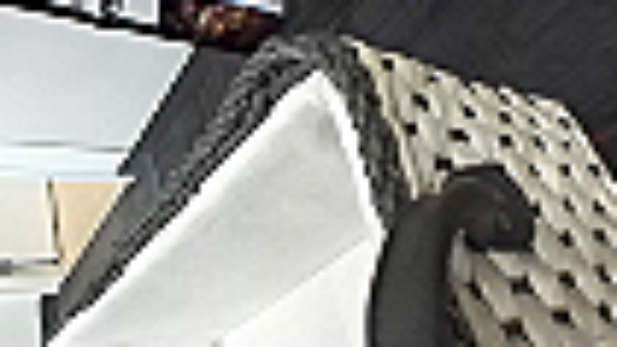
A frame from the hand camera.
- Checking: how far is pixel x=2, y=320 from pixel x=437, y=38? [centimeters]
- Approximately 290 cm
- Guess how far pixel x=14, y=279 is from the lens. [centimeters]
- Approximately 293 cm
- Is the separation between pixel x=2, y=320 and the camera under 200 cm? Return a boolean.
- False
